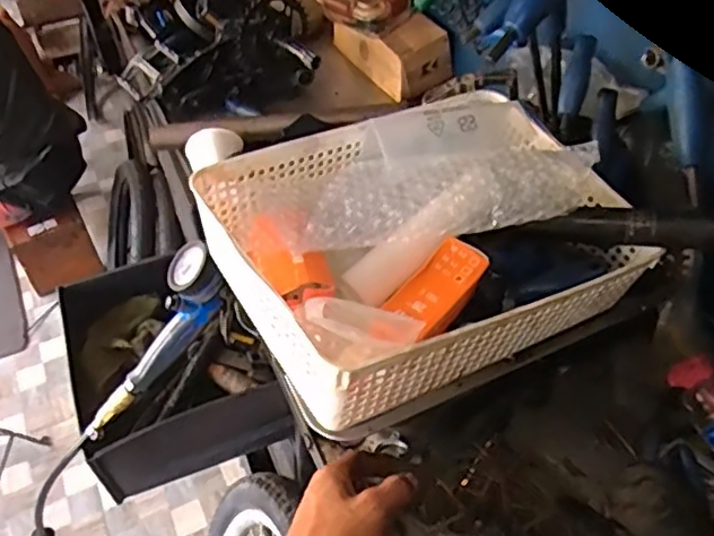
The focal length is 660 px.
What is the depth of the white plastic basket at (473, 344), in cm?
56.3
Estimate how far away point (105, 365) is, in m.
0.892
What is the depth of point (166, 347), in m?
0.738
